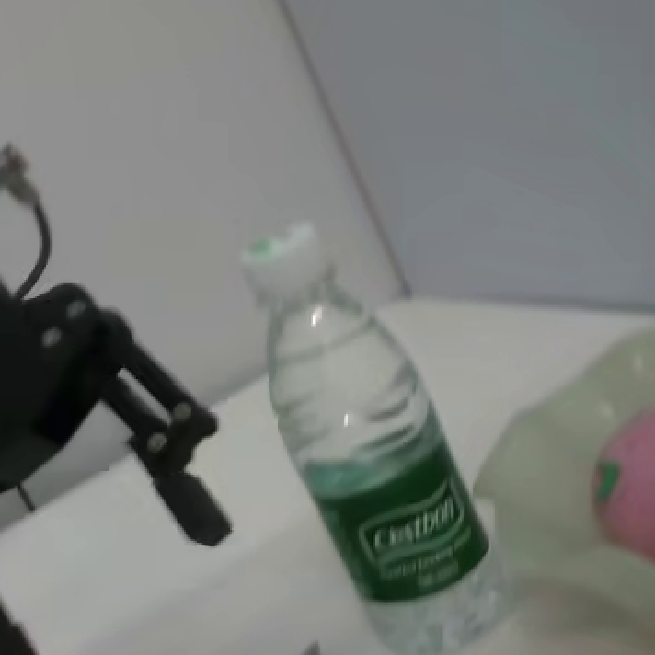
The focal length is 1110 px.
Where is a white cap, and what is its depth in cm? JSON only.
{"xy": [286, 265], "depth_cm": 40.5}
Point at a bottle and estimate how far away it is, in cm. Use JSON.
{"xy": [356, 413], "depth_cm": 41.7}
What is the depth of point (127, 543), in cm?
70.7
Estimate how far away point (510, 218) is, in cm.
74.5
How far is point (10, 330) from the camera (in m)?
0.32
